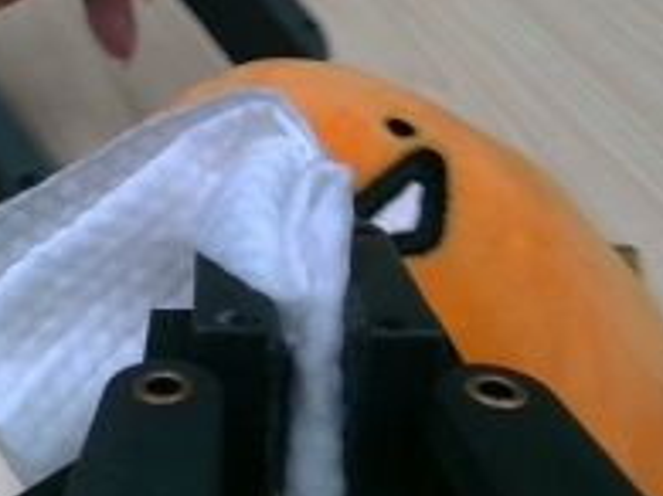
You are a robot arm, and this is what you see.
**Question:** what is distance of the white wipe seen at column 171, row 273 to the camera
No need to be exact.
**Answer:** 11 centimeters

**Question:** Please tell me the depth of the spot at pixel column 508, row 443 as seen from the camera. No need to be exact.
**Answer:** 7 centimeters

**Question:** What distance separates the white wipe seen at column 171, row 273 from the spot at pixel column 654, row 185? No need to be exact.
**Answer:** 22 centimeters

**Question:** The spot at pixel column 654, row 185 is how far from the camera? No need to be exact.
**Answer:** 28 centimeters

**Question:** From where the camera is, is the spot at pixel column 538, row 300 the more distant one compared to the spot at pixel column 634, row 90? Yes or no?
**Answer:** no

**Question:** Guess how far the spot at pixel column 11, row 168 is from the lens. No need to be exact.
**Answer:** 11 centimeters

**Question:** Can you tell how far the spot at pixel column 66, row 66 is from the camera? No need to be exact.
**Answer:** 27 centimeters

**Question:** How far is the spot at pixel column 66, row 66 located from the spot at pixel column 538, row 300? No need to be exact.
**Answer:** 23 centimeters

